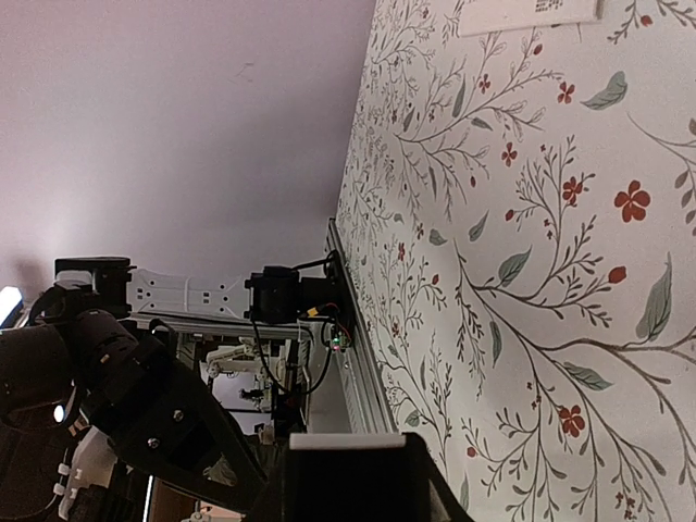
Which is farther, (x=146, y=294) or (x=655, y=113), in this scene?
(x=146, y=294)

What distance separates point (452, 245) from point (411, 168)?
11.6cm

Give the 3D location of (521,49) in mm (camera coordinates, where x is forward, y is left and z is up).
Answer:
(180, -101, 124)

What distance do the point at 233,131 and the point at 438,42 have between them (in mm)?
468

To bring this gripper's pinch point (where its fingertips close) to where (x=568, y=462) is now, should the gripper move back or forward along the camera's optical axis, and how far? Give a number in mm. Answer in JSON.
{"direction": "forward", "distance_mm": 36}

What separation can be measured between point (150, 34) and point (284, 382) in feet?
4.13

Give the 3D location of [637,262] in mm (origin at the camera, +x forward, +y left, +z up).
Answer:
(111, -108, -1)

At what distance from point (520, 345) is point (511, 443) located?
55mm

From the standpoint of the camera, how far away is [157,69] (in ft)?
1.84

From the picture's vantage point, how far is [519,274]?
0.605ft

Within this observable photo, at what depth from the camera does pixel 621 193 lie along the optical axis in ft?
0.39

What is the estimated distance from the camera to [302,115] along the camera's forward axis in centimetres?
64.8

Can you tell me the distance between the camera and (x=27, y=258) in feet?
2.32

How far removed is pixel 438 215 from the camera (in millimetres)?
286

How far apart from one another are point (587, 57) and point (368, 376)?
1.317 ft

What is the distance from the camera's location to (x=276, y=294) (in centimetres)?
54.6

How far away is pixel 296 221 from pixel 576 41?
2.191ft

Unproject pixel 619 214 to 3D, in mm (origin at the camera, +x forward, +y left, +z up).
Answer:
(120, -107, 18)

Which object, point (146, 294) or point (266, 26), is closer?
point (146, 294)

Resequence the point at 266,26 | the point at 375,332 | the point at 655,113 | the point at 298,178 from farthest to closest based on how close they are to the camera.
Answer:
the point at 298,178 > the point at 266,26 > the point at 375,332 > the point at 655,113

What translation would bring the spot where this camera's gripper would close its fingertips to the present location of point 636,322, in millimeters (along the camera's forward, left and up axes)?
(16, -106, 29)

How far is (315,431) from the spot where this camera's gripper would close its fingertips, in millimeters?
779

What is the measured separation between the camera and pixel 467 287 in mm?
238

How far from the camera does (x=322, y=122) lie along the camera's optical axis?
0.66 metres

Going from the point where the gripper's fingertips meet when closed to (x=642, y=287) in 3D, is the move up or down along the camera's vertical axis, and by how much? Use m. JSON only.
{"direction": "up", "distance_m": 0.042}

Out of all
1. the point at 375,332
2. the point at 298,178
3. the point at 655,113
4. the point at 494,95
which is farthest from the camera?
the point at 298,178

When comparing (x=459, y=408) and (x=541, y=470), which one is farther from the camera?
(x=459, y=408)
